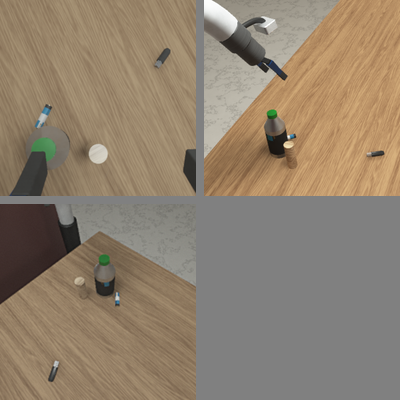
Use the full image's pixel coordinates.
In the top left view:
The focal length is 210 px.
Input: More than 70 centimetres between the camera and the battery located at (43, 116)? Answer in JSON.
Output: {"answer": false}
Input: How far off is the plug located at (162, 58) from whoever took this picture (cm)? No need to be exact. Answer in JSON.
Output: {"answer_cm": 47}
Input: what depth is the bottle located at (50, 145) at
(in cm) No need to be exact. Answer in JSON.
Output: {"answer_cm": 26}
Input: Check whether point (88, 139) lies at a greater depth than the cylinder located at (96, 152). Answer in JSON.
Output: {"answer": true}
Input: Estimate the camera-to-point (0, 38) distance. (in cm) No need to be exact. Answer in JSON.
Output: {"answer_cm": 44}
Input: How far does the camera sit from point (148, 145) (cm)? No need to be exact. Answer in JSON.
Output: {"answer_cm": 44}
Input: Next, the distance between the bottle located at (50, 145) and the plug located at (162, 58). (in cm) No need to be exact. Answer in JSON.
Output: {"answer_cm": 32}
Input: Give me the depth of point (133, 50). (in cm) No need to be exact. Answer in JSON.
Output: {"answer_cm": 47}
